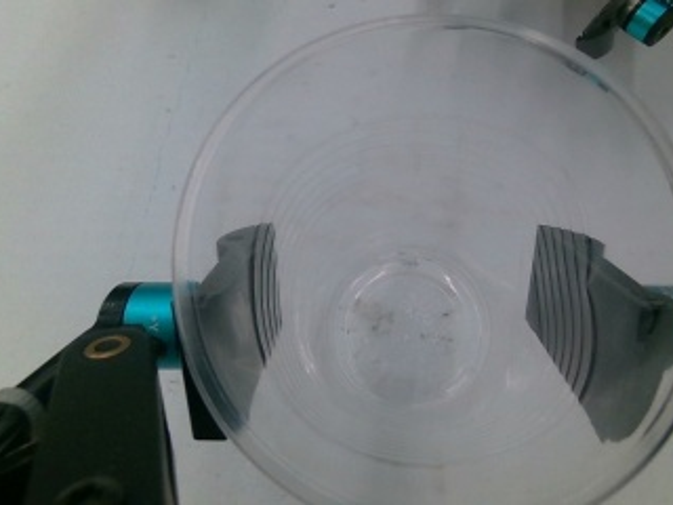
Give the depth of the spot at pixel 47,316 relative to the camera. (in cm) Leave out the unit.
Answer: 23
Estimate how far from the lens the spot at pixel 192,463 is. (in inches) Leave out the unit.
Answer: 8
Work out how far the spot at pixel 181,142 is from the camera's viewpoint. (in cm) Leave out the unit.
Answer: 26
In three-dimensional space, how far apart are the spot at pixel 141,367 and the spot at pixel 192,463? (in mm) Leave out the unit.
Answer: 154
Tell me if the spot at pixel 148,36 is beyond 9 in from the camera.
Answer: yes
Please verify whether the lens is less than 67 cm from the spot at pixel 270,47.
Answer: yes
